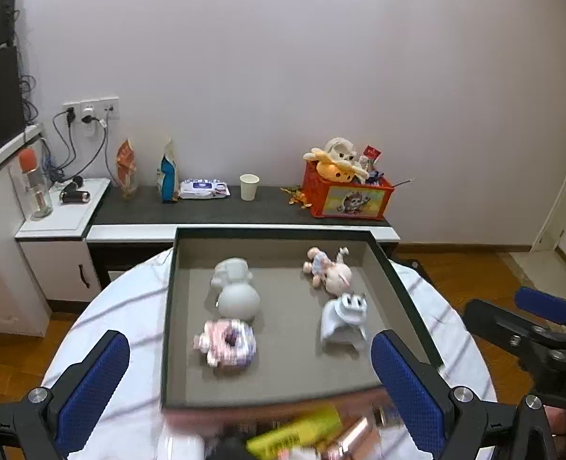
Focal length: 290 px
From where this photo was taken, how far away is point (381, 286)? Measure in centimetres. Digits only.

38.8

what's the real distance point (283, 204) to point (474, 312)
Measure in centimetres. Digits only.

106.9

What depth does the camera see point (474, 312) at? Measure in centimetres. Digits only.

12.4

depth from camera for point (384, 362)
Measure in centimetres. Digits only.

9.7

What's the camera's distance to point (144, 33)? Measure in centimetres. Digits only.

79.4

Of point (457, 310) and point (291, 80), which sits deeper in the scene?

point (457, 310)

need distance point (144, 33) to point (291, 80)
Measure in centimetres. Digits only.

59.1

